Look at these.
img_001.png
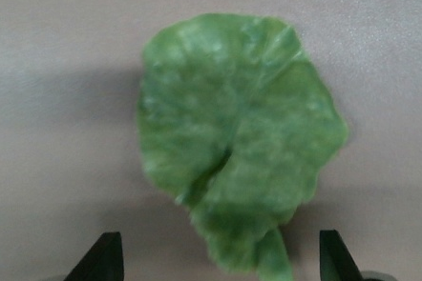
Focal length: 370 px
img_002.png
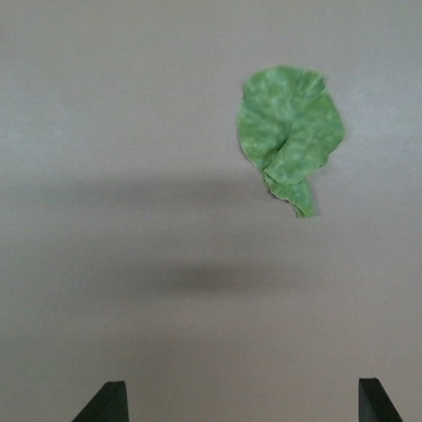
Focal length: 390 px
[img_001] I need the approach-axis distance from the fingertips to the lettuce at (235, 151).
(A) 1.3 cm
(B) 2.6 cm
(B)
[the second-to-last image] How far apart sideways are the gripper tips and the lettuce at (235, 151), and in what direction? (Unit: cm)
Right by 0.6 cm.
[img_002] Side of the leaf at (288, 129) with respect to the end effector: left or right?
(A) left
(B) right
(B)
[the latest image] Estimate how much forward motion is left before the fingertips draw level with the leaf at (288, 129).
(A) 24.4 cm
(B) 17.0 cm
(A)
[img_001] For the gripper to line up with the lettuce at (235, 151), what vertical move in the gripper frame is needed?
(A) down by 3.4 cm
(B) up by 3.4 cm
(B)
